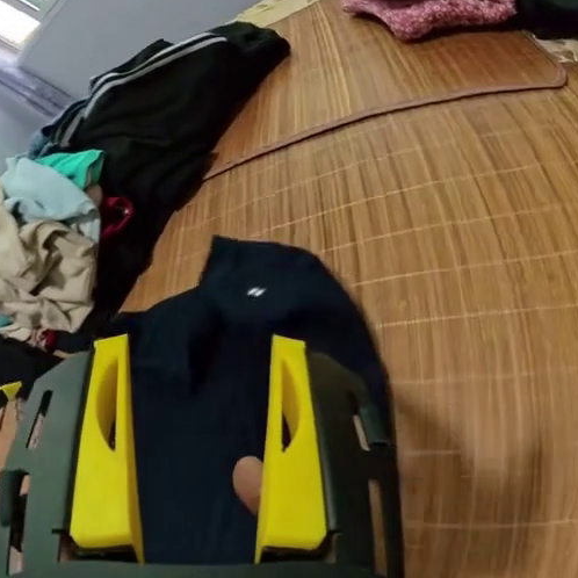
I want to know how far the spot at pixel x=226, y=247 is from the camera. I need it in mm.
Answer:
About 429 mm.
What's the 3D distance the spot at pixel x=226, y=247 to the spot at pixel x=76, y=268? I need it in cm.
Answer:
About 35.8 cm.
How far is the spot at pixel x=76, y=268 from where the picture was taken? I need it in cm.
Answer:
About 55.1 cm.
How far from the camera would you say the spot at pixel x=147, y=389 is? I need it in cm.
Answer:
About 47.8 cm.
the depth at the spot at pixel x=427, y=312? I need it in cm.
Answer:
About 35.5 cm.
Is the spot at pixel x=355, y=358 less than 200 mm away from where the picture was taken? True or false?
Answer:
False.
